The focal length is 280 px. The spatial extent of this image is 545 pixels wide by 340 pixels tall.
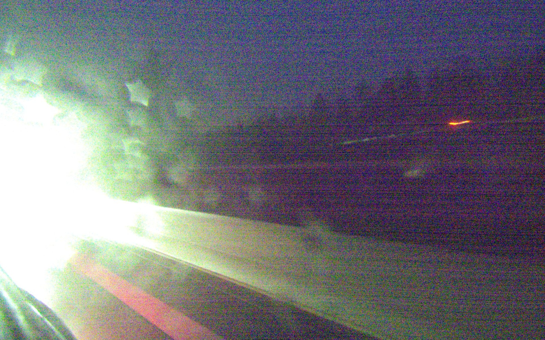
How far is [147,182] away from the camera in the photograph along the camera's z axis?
8.21 m

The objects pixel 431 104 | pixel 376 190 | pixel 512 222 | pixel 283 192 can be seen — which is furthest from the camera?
pixel 431 104

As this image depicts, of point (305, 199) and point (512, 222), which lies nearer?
point (512, 222)

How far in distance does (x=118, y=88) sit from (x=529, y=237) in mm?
3070

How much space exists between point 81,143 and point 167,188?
2.79m

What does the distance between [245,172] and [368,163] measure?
256 centimetres

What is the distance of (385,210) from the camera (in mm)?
3201

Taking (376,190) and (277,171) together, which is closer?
(376,190)

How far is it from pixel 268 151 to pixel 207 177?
1693mm

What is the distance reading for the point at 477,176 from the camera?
3244 mm

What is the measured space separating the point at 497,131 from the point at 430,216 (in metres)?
37.2

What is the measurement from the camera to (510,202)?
8.95 feet

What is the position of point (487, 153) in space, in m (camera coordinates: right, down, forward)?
(2.70, -0.19, 3.48)

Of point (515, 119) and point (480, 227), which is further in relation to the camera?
point (515, 119)

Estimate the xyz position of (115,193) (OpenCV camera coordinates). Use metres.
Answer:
(-4.83, 0.75, 8.92)

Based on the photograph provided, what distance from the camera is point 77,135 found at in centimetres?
434

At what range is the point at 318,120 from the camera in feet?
165

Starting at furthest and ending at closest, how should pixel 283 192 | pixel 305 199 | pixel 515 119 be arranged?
1. pixel 515 119
2. pixel 283 192
3. pixel 305 199

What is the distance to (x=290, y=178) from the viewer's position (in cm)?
500

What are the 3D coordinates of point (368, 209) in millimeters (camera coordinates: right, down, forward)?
(1199, 465, 3374)

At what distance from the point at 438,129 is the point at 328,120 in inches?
657

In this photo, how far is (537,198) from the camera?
2.63 meters

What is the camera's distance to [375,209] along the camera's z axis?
3349 mm
